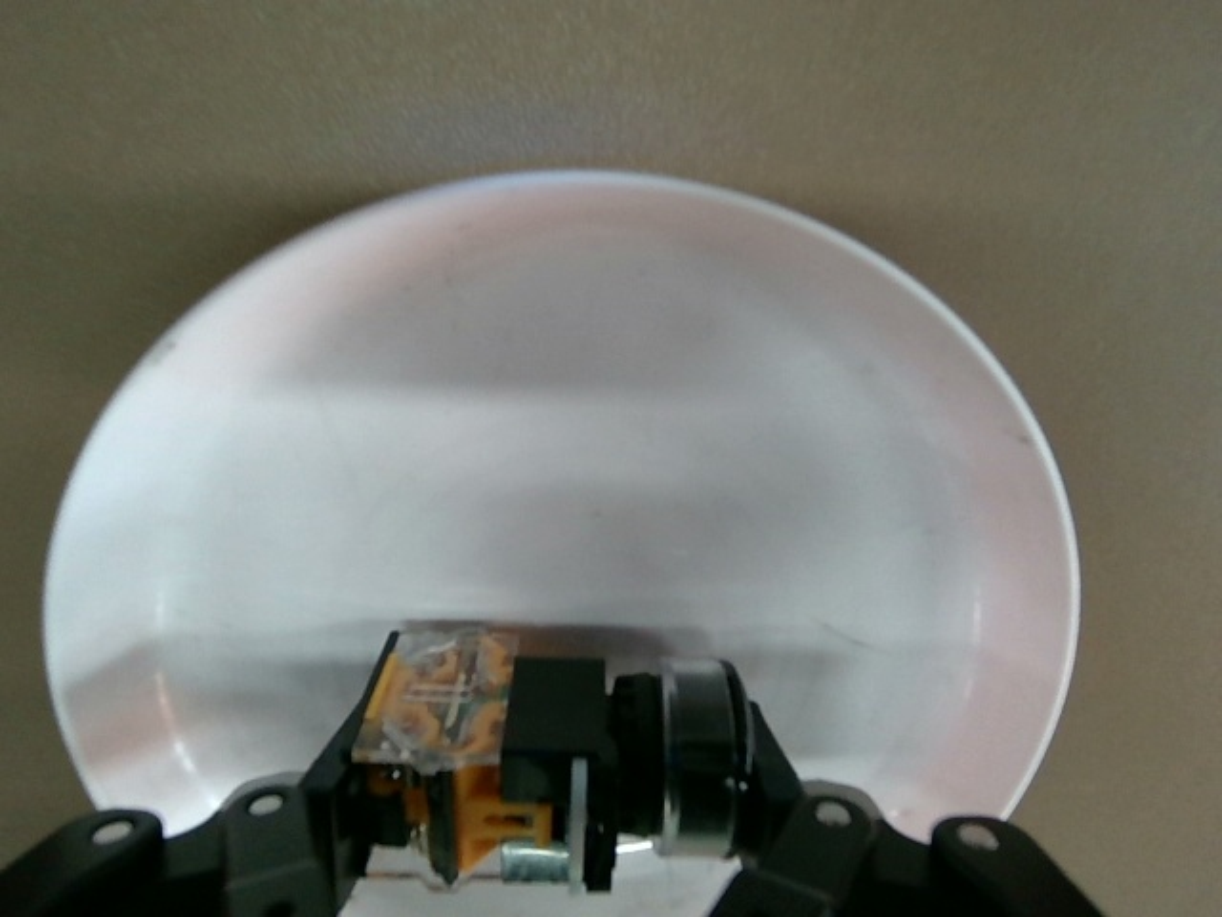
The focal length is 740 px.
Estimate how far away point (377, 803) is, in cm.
11.7
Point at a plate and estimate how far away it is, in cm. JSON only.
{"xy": [642, 419], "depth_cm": 13.5}
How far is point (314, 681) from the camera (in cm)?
14.9
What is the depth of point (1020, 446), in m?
0.126
